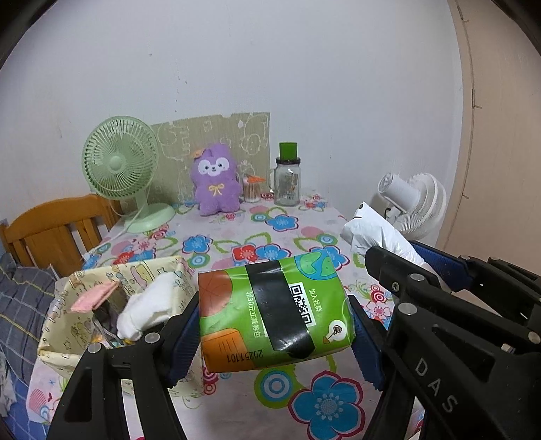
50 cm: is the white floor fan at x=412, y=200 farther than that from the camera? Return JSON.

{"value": true}

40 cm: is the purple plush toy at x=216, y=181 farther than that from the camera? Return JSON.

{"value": true}

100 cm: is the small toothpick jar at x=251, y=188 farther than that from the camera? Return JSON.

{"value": false}

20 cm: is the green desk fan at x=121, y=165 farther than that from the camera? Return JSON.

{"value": true}

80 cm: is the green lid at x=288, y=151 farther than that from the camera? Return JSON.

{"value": false}

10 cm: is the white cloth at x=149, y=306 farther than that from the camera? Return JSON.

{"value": true}

